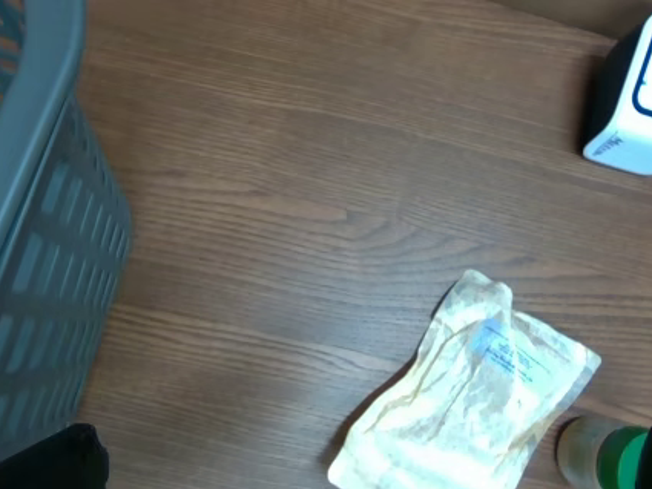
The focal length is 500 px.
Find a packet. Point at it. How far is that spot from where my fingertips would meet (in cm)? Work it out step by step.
Where the fingertips would meet: pixel (344, 453), depth ≈ 9.5 cm
Packet: pixel (441, 445), depth ≈ 41.4 cm
Forward = object depth - fingertip depth = 41.4 - 9.5 = 31.9 cm
Right of the fingertips ≈ 7.7 cm
Down from the fingertips ≈ 10.6 cm
Total distance = √(forward² + right² + down²) = √(31.9² + 7.7² + 10.6²) = 34.5 cm
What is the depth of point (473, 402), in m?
0.422
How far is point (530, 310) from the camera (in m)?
0.469
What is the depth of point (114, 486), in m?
0.398
